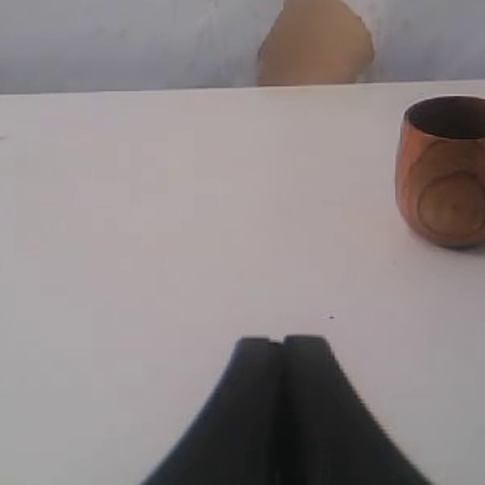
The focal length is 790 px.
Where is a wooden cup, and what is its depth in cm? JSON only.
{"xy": [456, 162], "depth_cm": 45.1}
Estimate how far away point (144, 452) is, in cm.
34.7
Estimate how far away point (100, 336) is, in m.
0.419
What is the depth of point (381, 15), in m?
0.737
